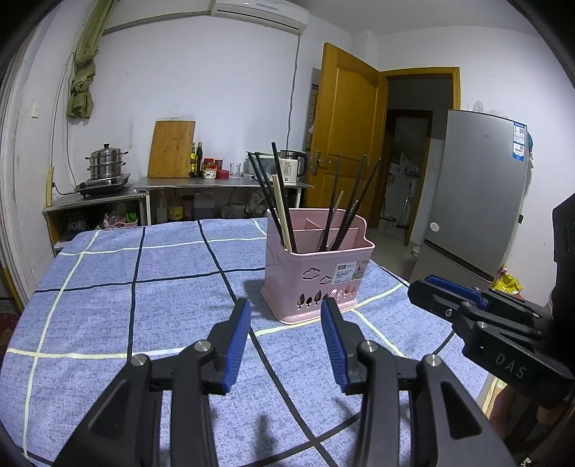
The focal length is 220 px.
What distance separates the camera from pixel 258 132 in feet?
5.323

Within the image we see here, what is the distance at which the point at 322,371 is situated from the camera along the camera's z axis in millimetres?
224

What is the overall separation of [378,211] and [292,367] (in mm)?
3521

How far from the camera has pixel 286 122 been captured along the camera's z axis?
1.686 m

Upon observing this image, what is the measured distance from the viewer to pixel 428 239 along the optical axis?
1.036 meters

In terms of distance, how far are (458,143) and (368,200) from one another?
1263mm

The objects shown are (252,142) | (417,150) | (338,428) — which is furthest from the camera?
(417,150)

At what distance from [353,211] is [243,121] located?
162.0 centimetres

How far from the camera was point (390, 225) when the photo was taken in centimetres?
350.7

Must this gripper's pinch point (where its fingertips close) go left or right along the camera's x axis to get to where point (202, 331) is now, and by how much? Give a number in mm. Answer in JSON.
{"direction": "left", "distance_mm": 106}

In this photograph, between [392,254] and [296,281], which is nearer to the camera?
[296,281]

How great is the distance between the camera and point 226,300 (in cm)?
32.5

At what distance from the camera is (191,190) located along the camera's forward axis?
4.824ft

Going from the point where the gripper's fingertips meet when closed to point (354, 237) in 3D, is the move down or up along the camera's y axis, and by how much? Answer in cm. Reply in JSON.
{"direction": "up", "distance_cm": 4.9}

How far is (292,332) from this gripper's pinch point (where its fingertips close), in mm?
170

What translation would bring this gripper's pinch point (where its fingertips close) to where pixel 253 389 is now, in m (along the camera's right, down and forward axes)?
(-0.032, 0.114, 0.063)

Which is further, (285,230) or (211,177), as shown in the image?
(211,177)

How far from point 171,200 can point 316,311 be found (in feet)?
4.723

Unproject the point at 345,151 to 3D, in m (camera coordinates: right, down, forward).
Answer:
(0.502, -0.783, 1.653)

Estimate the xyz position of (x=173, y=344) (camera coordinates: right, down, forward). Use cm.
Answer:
(-13.6, 12.0, 22.8)

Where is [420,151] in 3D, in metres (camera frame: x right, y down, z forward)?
(2.156, -1.499, 2.775)

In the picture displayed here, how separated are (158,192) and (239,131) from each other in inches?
30.53

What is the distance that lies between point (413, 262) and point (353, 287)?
2.456m

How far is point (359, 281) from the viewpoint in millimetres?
332

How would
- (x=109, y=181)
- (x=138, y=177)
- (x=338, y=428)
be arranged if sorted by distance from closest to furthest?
(x=338, y=428) < (x=109, y=181) < (x=138, y=177)

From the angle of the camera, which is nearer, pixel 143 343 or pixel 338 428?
pixel 338 428

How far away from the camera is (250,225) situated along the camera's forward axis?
63.9cm
